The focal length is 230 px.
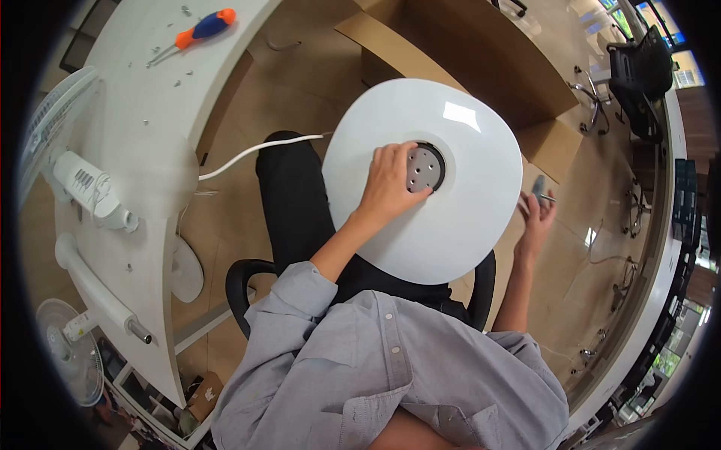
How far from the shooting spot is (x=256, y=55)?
0.834 metres

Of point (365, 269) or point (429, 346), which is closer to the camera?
point (429, 346)

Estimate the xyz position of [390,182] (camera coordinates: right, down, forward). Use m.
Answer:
(0.029, -0.041, 0.357)

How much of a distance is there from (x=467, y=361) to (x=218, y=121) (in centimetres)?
125.3

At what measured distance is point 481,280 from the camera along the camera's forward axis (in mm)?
449

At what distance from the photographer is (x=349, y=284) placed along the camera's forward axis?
48.1cm

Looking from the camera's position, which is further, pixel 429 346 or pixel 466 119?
pixel 466 119

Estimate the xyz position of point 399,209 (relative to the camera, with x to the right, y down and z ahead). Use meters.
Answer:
(0.043, 0.001, 0.363)

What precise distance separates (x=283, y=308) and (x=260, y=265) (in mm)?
200

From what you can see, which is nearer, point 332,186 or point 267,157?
point 267,157

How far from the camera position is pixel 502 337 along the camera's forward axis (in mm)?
337

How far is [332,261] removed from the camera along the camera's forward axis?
361mm

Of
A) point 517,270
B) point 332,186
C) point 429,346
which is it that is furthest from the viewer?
point 332,186

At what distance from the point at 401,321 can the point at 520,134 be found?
58.7 cm

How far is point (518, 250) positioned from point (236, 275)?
596 millimetres

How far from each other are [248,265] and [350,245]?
27.9cm

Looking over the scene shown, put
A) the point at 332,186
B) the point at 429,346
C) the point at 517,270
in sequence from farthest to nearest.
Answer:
1. the point at 332,186
2. the point at 517,270
3. the point at 429,346

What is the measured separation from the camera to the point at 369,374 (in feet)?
0.736

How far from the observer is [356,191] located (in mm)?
460

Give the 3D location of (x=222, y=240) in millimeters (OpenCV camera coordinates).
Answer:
(-736, 159, 956)

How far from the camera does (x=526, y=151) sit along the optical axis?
0.508 meters

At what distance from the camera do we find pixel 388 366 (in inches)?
9.59

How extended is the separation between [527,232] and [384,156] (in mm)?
297
